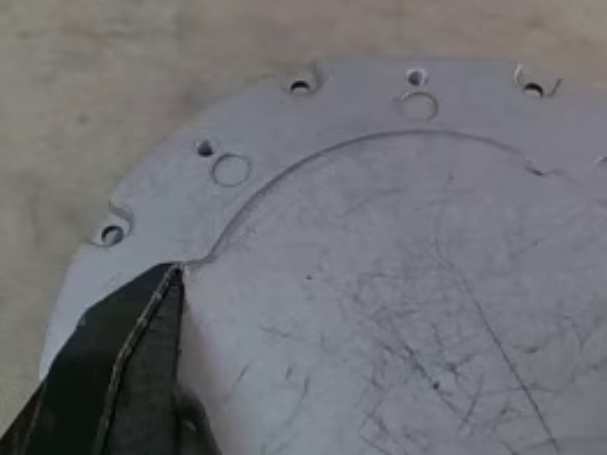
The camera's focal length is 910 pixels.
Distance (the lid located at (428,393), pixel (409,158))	1.2 inches
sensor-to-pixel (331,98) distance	4.6 inches
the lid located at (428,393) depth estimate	3.8 inches
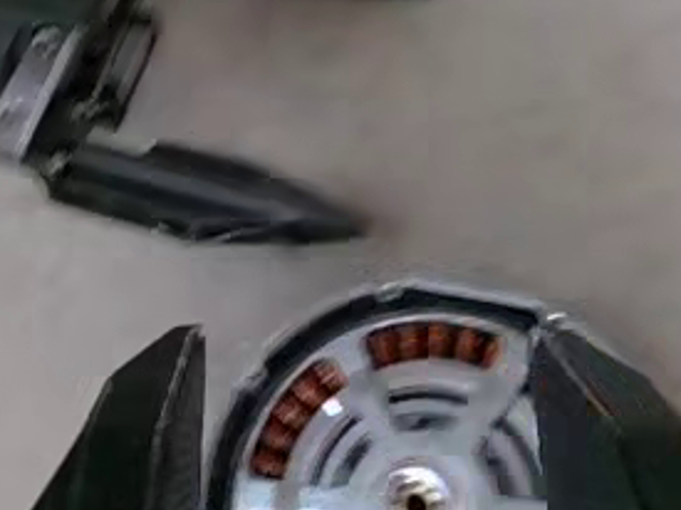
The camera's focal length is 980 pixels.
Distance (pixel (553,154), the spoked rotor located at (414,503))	3.7 inches
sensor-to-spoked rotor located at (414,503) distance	7.2 inches
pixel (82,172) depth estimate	8.7 inches
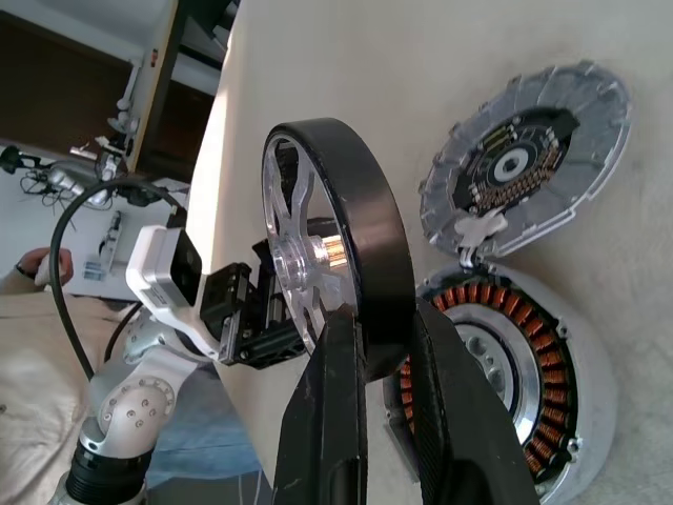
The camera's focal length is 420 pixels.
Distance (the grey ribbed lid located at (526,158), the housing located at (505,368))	3.2 inches
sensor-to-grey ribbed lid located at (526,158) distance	6.4 inches
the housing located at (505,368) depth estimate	5.6 inches
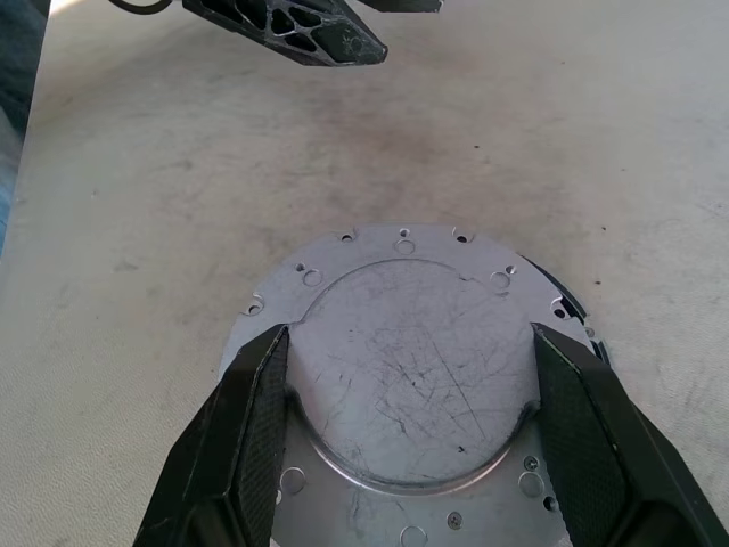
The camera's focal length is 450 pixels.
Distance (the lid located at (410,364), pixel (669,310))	3.2 inches
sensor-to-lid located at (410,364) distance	3.8 inches
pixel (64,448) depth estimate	4.7 inches
